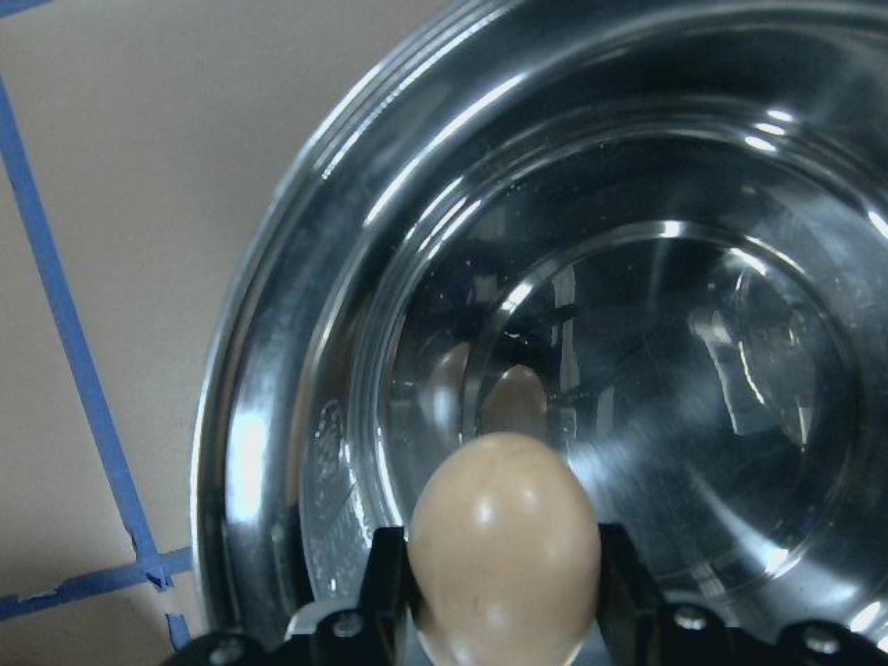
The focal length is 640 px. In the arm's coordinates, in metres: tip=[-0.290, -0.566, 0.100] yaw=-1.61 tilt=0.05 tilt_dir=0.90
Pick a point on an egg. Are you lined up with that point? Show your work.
Egg: at (504, 547)
Going straight down, the gripper lands at: (497, 565)
Offset right in the image: about 0.000 m
Offset up in the image: about 0.017 m
Image right, in the arm's axes = (cos(yaw), sin(yaw)) = (cos(-1.61), sin(-1.61)) = (-0.039, -0.999)
Image up, in the arm's axes = (-sin(yaw), cos(yaw)) = (0.999, -0.039)
Move = offset right * image right + offset up * image up = 0.000 * (-0.039, -0.999) + 0.017 * (0.999, -0.039) = (0.017, -0.001) m
New position = tip + move = (-0.290, -0.566) + (0.017, -0.001) = (-0.273, -0.567) m
Distance to move = sqrt(0.017^2 + (-0.001)^2) = 0.017 m
Lined up (within 0.02 m)? 0.017 < 0.02, so yes
